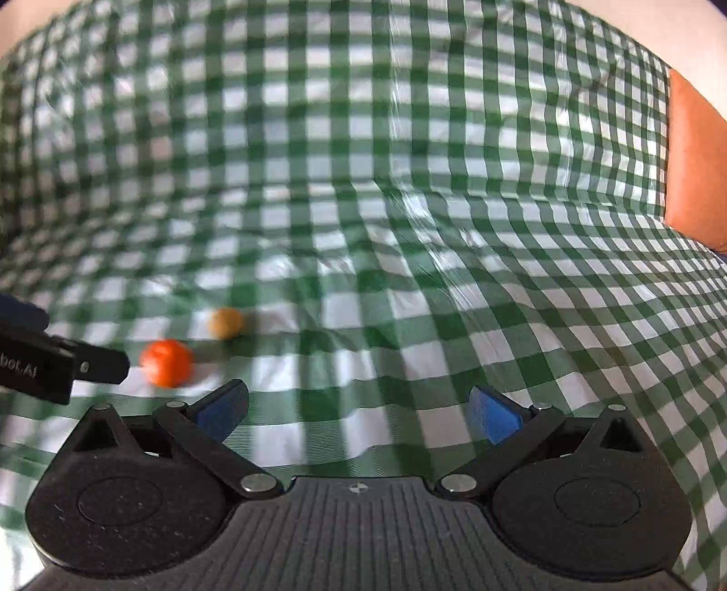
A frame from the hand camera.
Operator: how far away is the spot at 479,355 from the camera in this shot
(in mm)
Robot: It's 254 millimetres away.
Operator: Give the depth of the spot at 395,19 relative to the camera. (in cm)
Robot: About 36.7 centimetres from the camera.
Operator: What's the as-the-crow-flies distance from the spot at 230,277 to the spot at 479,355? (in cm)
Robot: About 23.3 centimetres apart.
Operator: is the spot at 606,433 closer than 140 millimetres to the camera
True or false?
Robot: true
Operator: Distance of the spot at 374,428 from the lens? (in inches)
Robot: Roughly 8.1 inches from the viewpoint.
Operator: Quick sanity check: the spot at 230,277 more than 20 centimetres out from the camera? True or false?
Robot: true
